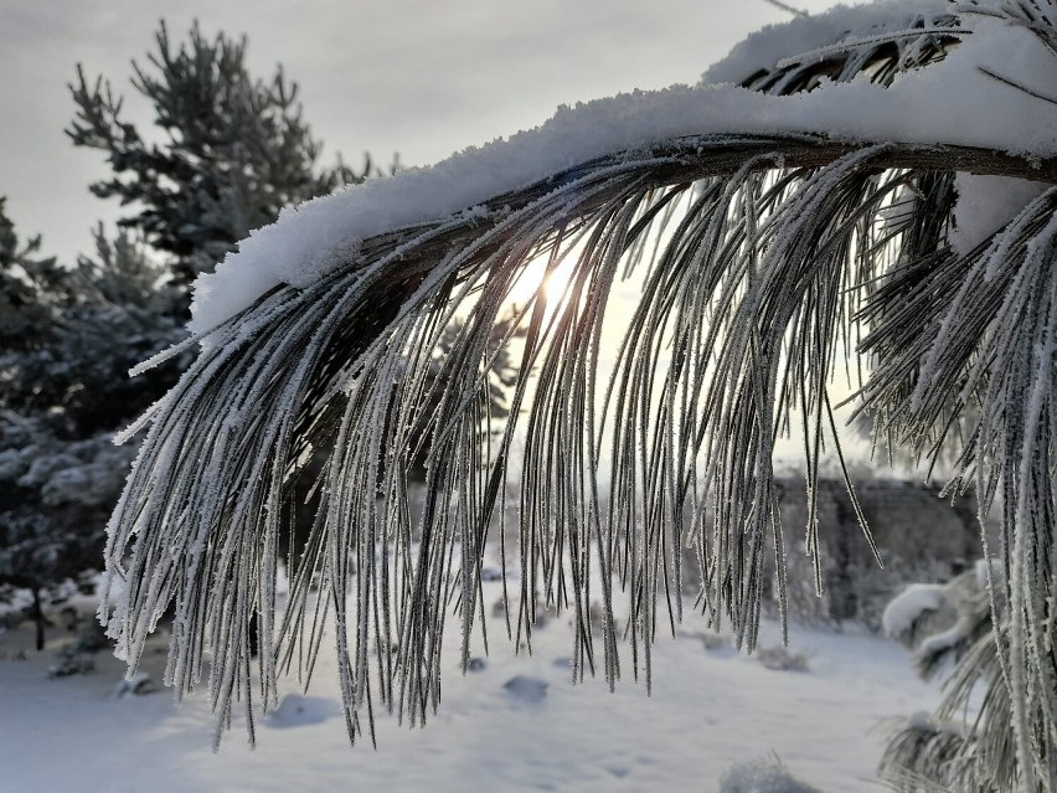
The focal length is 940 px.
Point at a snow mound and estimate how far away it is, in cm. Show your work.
Pixel: (303, 711)
Opposite edges: (267, 719), (340, 705)
Size in the image = √((340 - 267)² + (719 - 705)²) = 74 px
Physical size ≈ 35.0 cm
Depth = focal length · physical size / size in the image = 940 · 35.0 / 74 = 444.6 cm
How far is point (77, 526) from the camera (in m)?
5.18
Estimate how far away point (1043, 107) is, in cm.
110.1
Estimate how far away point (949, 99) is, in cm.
110.1
